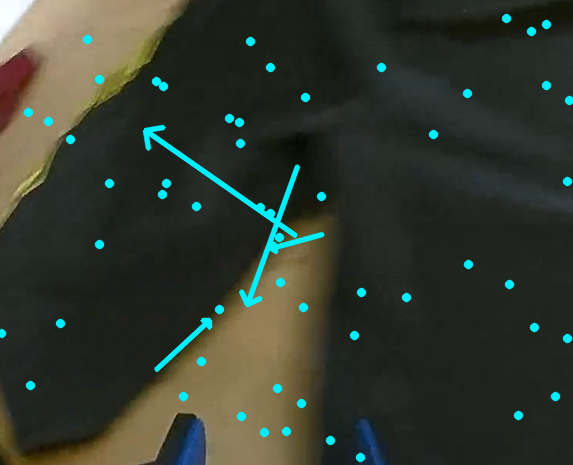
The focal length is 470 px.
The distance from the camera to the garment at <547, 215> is 17.3 cm.
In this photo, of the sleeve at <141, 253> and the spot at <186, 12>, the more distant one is the spot at <186, 12>.
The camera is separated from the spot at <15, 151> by 42.9 cm.
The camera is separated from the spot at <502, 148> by 19.4 cm.
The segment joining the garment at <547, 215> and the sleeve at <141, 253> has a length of 20.4 cm.
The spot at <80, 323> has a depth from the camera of 24.8 cm.
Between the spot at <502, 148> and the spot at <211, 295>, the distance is 15.3 cm.
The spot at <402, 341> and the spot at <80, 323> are 17.8 cm apart.
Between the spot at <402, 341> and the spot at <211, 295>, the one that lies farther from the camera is the spot at <211, 295>.
